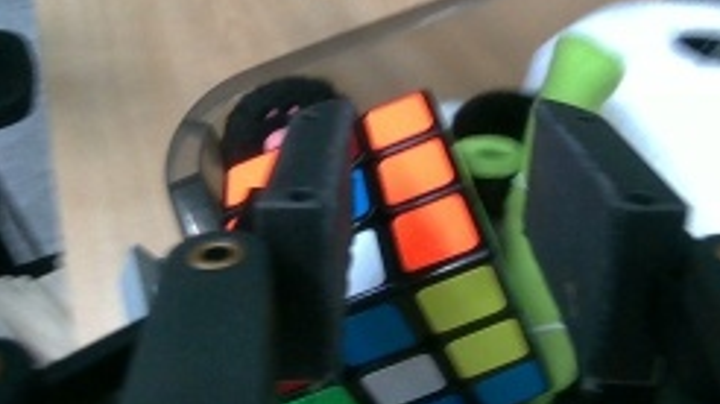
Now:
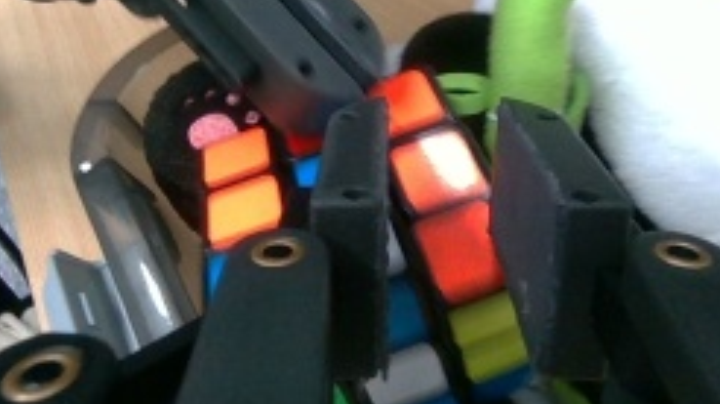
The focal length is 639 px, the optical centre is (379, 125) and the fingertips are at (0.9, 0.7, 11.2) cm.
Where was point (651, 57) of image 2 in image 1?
[678, 153]
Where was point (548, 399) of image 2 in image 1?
out of view
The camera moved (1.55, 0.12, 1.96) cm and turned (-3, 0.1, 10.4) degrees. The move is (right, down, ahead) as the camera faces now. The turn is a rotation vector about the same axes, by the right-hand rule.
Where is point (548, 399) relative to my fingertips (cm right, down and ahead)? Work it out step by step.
Same point in image 1: out of view, so can't triangulate
Depth ≈ 10.3 cm
Right of the camera = (x - centre x) * depth / focal length = (548 - 379) * 10.3 / 639 = 2.7 cm
Down from the camera = (y - centre y) * depth / focal length = (399 - 125) * 10.3 / 639 = 4.4 cm
Offset = (right, down, depth) - fingertips = (2.7, 4.4, 10.3) - (0.9, 0.7, 11.2) = (1.8, 3.7, -0.9) cm
Between the fingers? no
